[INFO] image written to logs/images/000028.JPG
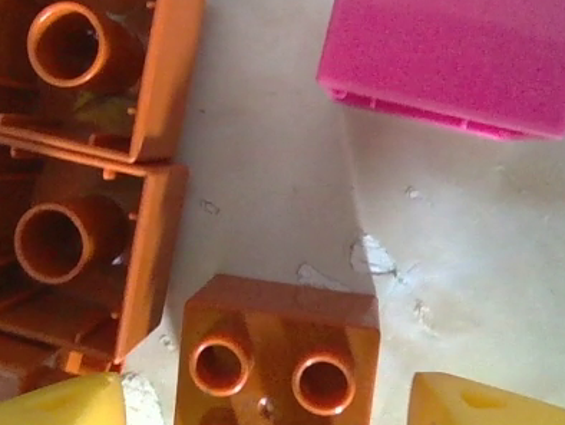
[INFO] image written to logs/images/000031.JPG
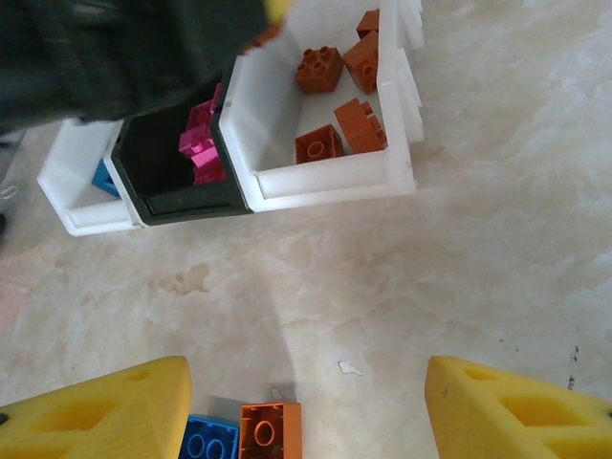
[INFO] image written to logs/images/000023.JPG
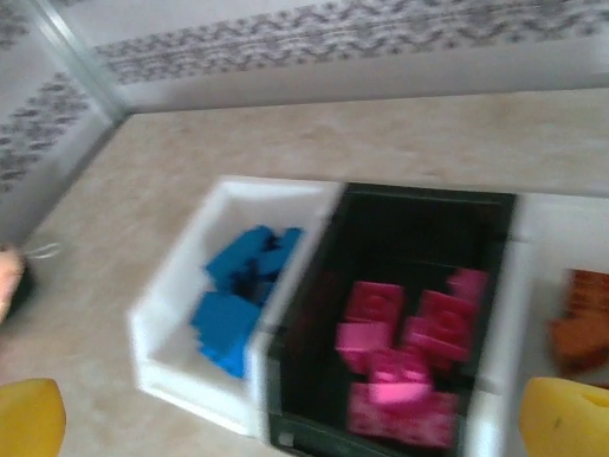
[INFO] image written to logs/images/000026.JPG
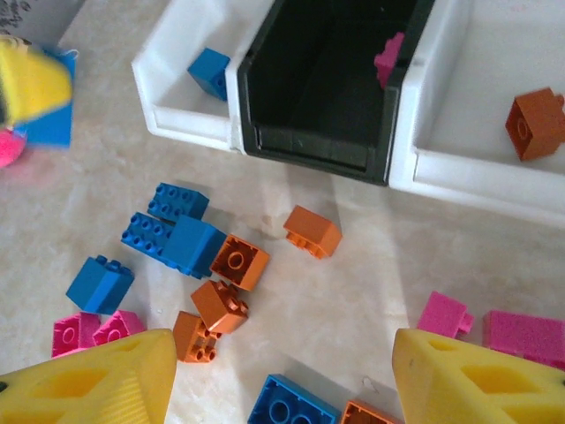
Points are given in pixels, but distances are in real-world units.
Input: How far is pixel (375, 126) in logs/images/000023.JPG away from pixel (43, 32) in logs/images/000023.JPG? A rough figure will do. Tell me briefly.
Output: Approximately 51cm.
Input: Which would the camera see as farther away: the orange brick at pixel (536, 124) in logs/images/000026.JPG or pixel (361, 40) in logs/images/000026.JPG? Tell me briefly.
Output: pixel (361, 40) in logs/images/000026.JPG
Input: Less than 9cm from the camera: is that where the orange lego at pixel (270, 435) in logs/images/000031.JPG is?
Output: no
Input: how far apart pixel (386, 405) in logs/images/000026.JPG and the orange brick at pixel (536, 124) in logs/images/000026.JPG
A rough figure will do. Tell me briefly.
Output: approx 19cm
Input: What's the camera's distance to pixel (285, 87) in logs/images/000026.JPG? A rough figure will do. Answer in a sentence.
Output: Its depth is about 29cm.
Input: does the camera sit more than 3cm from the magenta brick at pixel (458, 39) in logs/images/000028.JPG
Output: yes
